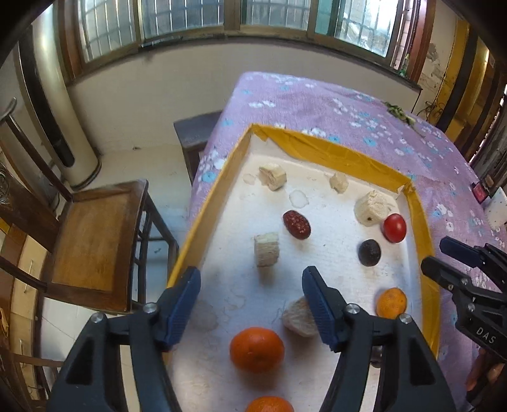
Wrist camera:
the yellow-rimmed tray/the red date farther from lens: the yellow-rimmed tray
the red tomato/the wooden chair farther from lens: the wooden chair
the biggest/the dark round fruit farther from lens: the dark round fruit
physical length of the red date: 1.2 in
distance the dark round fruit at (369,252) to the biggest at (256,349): 5.1 in
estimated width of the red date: 0.8 in
